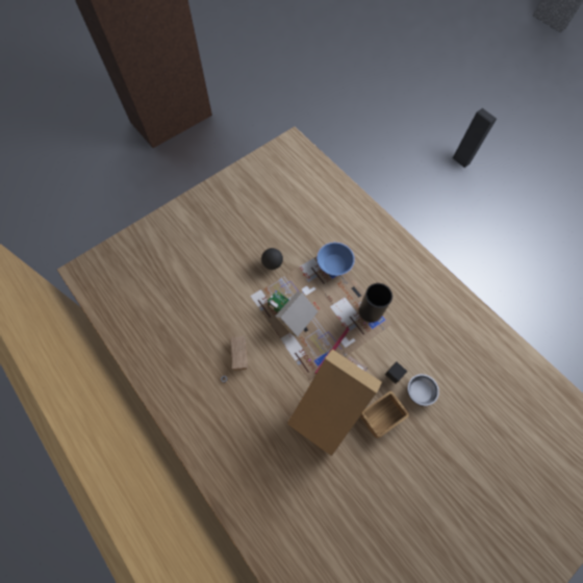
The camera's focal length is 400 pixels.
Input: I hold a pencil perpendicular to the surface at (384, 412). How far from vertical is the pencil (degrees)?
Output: 0 degrees
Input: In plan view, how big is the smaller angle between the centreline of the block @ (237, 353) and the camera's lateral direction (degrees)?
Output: 84 degrees
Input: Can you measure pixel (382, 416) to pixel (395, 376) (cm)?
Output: 11 cm
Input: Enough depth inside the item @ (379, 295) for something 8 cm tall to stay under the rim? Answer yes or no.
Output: Yes
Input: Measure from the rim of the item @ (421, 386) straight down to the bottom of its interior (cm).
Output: 2 cm
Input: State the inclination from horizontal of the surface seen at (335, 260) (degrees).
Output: 1 degree
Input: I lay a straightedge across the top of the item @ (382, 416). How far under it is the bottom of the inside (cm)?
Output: 3 cm
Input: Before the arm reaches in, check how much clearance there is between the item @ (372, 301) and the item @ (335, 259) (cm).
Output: 9 cm
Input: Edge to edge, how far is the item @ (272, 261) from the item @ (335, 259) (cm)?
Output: 10 cm
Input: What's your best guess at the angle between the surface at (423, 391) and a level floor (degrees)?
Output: 0 degrees
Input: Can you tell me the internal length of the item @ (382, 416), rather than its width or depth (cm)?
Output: 9 cm
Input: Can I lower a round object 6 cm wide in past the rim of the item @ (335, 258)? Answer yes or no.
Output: Yes
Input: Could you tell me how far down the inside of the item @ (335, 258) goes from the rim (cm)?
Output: 4 cm
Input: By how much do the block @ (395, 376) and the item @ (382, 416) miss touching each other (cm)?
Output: 3 cm
